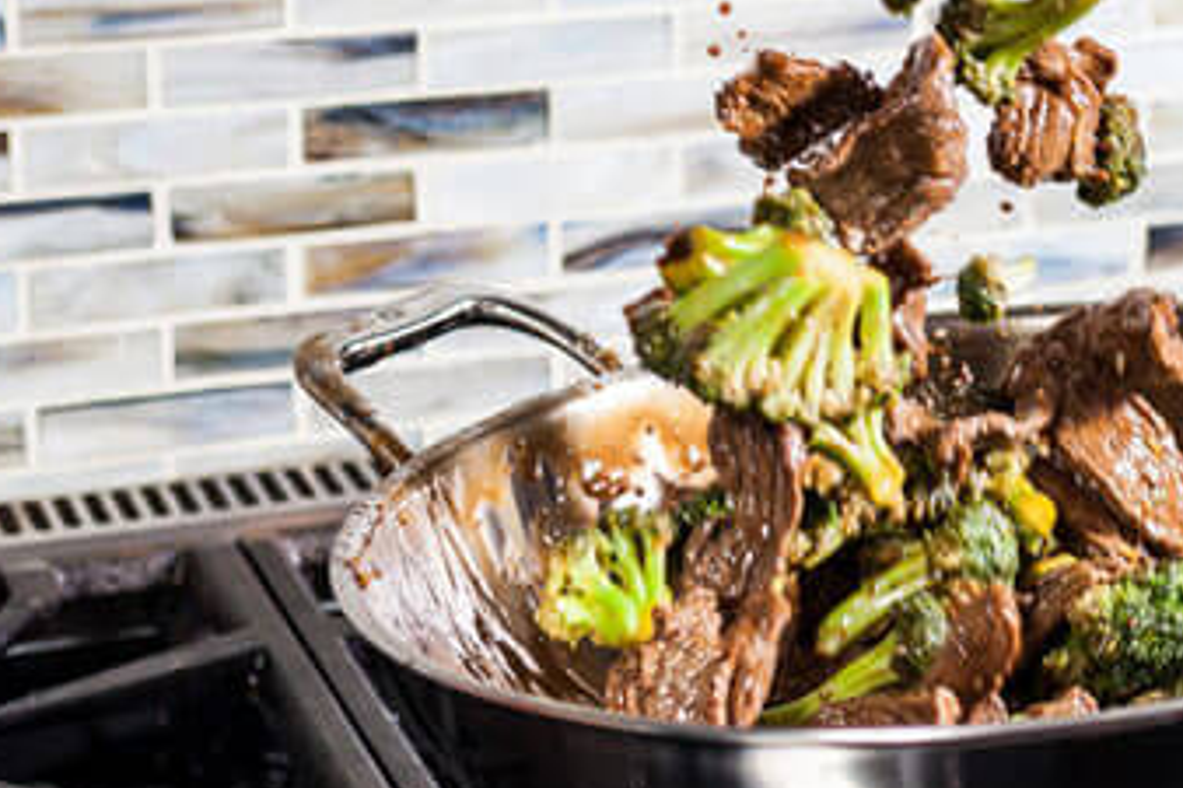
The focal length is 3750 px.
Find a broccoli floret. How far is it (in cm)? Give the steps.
Pixel: (771, 323)
Edges: (635, 302), (901, 358)
Size in the image = sqrt((901 - 635)^2 + (358 - 302)^2) = 272 px
Real size: about 6.9 cm
Distance from the camera = focal length * real size / size in the image = 3750 * 6.9 / 272 = 95.1 cm
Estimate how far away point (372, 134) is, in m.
1.32
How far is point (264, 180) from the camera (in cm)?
130.7
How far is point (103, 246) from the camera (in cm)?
129.4
